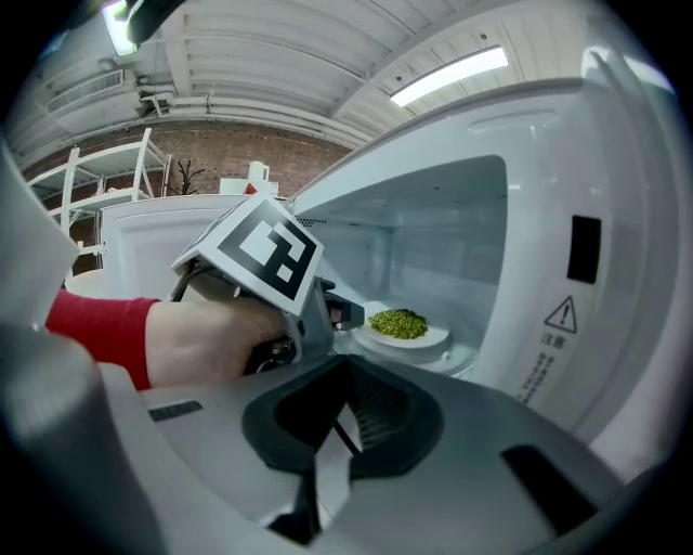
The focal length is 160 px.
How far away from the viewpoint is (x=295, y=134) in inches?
65.92

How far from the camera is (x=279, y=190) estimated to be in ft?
5.799

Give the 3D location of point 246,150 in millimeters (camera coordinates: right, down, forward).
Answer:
(-1136, -1452, 1452)

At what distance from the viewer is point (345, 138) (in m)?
1.795

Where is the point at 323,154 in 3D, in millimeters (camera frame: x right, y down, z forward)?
(-282, -1642, 1921)

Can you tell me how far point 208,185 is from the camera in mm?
1340

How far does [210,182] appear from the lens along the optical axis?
52.91 inches

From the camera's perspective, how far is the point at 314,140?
1813 mm

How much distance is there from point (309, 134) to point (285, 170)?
61.5cm

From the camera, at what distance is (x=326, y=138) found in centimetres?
180.7

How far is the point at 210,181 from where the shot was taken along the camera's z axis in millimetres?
1342

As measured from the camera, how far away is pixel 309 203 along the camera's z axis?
0.552 feet

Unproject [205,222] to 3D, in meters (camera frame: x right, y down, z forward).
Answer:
(-0.178, -0.067, 0.166)

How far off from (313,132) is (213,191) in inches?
55.10
